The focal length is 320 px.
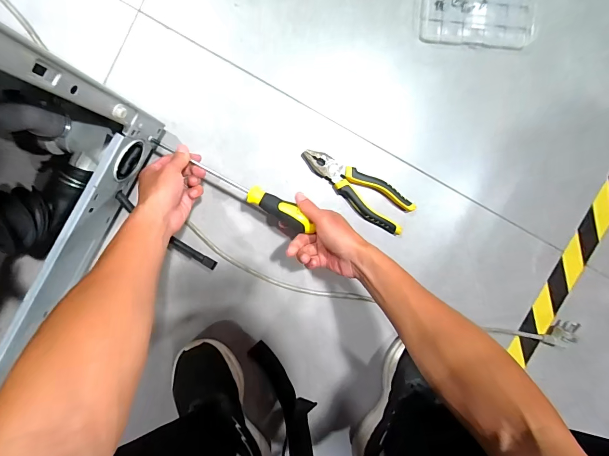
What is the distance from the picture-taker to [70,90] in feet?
0.851

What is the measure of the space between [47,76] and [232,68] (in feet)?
0.913

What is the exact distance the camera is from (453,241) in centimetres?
53.0

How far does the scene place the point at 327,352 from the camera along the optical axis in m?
0.530

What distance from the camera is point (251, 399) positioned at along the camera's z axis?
516mm

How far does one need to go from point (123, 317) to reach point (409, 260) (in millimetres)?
427

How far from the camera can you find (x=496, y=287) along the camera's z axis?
0.536m

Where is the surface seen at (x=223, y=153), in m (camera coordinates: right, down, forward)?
(-0.127, -0.117, 0.497)

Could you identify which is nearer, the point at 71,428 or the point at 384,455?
the point at 71,428

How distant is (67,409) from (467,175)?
56.2cm

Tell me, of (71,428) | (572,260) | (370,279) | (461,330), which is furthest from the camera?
(572,260)

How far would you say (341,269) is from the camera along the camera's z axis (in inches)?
15.98

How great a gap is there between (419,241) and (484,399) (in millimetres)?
294

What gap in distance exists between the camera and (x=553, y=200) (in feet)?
1.707

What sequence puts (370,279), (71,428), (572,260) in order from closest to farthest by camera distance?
(71,428) < (370,279) < (572,260)

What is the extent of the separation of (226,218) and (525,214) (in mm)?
494

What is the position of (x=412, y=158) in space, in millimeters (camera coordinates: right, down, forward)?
(170, -109, 499)

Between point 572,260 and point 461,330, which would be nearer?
point 461,330

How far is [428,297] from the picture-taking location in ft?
1.081

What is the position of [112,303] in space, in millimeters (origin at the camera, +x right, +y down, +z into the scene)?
(-150, 59, 247)

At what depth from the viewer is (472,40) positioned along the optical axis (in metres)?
0.490

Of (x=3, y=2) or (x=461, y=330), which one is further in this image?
(x=3, y=2)

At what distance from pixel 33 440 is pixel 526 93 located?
67.1 centimetres
